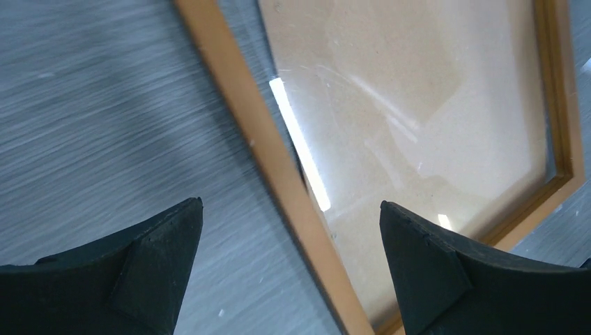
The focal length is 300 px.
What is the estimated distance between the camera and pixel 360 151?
0.799 feet

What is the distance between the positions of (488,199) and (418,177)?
0.111 m

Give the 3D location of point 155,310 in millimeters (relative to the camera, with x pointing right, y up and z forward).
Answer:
(-47, -47, 99)

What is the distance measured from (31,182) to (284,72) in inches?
6.36

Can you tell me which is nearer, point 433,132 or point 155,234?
point 155,234

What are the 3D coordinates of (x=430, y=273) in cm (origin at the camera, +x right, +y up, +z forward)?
(4.2, -3.2, 9.4)

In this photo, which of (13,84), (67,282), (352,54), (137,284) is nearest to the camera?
(67,282)

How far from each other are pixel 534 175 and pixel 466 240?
1.148ft

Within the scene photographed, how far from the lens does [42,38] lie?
6.08 inches

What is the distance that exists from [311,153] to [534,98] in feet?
0.912

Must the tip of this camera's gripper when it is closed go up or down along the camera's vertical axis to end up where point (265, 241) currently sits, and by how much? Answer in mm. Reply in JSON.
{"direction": "down", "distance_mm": 37}

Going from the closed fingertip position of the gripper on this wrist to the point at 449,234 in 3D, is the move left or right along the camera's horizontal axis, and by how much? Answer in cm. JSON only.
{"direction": "right", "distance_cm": 5.3}

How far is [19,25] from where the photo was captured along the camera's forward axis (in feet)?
0.493

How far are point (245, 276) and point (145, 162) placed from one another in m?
0.109

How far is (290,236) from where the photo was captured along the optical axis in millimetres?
236

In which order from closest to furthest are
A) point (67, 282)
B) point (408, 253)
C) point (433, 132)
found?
point (67, 282)
point (408, 253)
point (433, 132)

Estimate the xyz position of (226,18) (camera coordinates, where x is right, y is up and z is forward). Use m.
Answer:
(-0.043, 0.094, 0.186)

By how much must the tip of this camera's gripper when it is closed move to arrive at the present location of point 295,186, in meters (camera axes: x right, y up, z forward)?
(0.003, 0.006, 0.060)

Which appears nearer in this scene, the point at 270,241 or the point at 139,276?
the point at 139,276

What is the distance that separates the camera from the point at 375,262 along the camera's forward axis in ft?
0.895

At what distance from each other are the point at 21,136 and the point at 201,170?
94mm

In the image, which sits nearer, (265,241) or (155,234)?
(155,234)

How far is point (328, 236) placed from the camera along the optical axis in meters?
0.246

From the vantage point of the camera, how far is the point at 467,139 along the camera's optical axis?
293 millimetres

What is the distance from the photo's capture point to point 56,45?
0.515 feet

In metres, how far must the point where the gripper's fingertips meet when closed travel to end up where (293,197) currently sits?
0.060

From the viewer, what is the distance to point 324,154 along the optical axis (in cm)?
23.1
